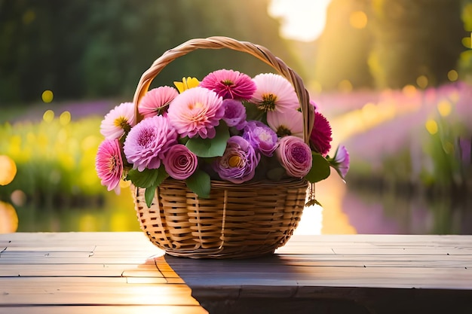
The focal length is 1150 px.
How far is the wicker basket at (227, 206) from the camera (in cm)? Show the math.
Edge pixels: (223, 36), (223, 257)
Physical span ≈ 35.2 cm
Span in pixels = 257 − 36 = 221 px
Depth = focal length × physical span ÷ span in pixels = 1150 × 35.2 ÷ 221 = 183.2 cm
